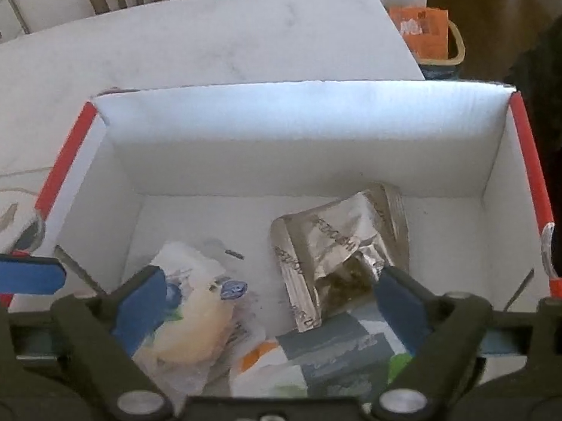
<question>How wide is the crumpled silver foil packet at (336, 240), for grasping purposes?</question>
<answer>3.4 inches.</answer>
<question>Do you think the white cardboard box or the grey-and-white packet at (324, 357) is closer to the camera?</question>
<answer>The grey-and-white packet.</answer>
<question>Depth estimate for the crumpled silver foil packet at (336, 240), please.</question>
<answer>10.5 inches.</answer>
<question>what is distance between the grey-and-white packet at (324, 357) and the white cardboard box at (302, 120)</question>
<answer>5.7 inches.</answer>
